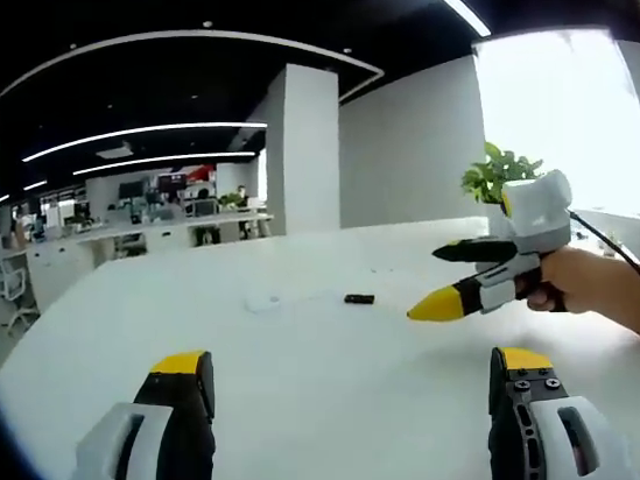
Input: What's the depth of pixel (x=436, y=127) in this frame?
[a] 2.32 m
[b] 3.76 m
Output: a
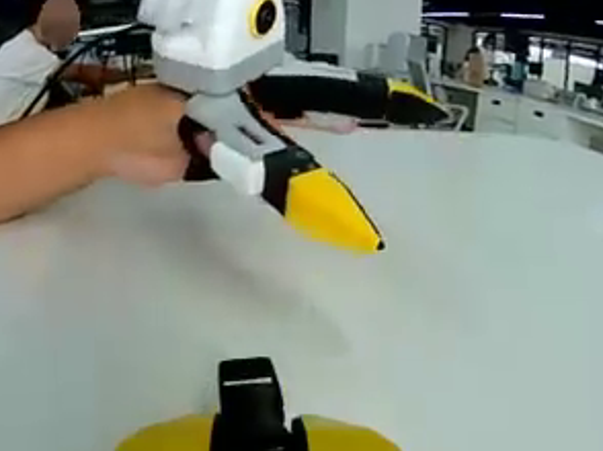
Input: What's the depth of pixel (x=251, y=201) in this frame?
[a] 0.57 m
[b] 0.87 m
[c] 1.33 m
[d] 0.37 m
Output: d
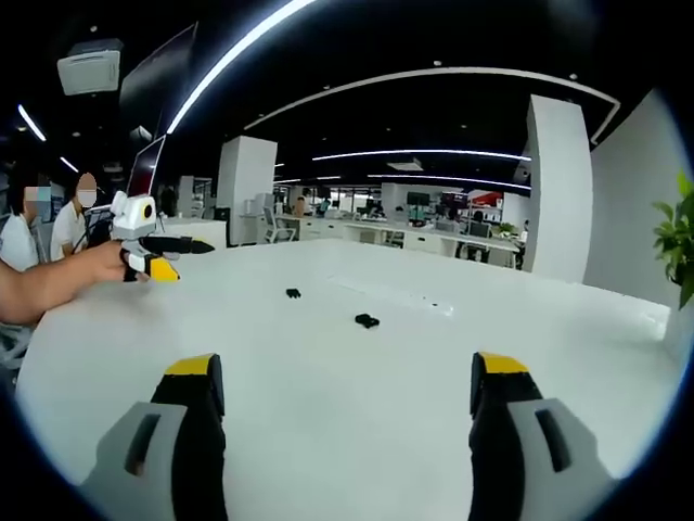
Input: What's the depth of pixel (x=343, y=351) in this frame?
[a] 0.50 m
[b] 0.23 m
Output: b
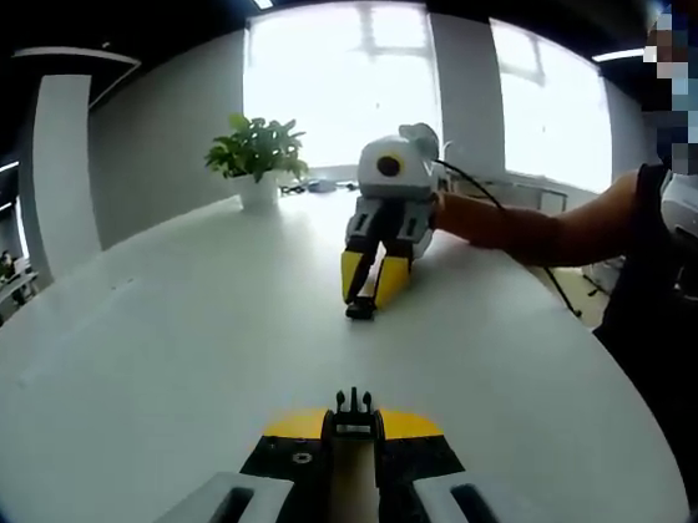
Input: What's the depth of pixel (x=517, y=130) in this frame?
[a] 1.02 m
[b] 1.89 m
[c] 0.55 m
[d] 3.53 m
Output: b
